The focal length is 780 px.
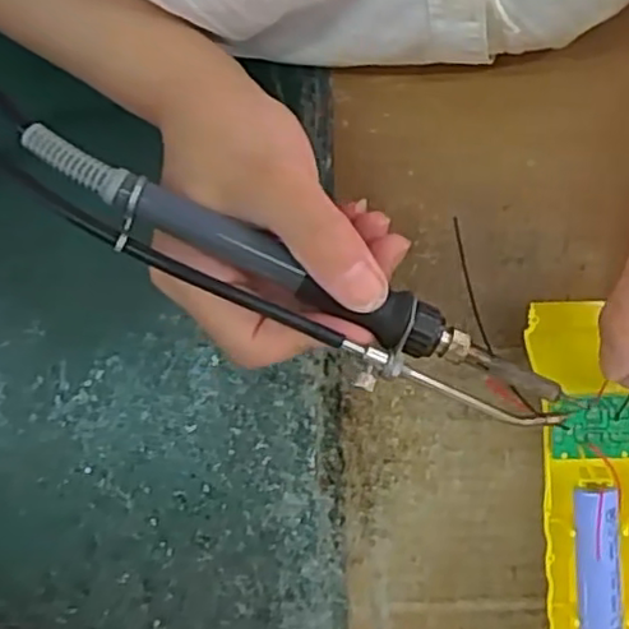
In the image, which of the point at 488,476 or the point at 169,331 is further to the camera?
the point at 169,331

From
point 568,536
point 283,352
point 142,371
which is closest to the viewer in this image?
point 283,352

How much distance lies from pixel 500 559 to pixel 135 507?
0.532 ft

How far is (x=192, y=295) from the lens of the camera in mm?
272

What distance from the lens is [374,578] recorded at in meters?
0.336

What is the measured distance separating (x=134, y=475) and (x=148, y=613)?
59 mm

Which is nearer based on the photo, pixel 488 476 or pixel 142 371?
pixel 488 476

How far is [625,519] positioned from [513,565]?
0.054 meters

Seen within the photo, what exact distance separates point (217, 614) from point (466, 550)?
112mm

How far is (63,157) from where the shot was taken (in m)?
0.268

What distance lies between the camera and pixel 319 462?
1.155 ft

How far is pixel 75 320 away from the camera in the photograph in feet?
1.261

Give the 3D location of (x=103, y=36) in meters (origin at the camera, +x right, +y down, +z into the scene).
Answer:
(-0.078, -0.107, 0.317)

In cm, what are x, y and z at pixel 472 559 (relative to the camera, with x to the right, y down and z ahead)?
(6.8, 10.4, 32.7)

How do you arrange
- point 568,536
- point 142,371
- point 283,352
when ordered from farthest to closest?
point 142,371
point 568,536
point 283,352

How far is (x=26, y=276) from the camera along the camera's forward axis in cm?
39.2

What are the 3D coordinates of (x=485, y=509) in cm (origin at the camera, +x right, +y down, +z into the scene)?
(7.4, 8.4, 32.8)

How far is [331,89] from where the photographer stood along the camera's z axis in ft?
1.194

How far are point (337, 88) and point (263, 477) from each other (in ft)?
0.589

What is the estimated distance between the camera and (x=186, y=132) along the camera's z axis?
28.8cm

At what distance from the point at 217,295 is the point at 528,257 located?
141mm

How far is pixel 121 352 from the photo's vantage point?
0.379 meters

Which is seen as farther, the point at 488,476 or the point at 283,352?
the point at 488,476
